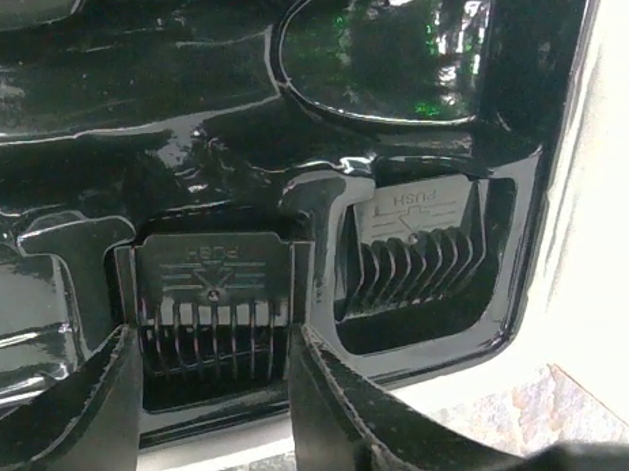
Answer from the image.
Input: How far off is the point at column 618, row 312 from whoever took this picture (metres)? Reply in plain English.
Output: The point at column 618, row 312 is at a depth of 0.196 m.
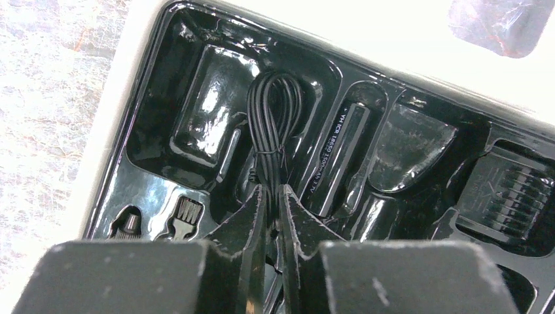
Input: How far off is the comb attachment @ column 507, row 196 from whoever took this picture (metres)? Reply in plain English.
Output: The comb attachment @ column 507, row 196 is at a depth of 0.151 m.
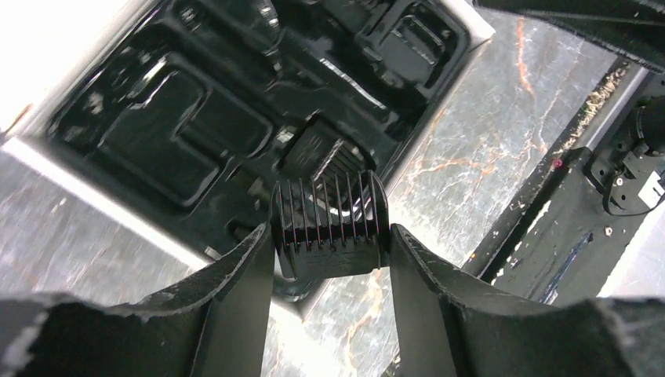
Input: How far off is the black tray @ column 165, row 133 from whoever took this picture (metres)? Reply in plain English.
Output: The black tray @ column 165, row 133 is at a depth of 0.249 m.
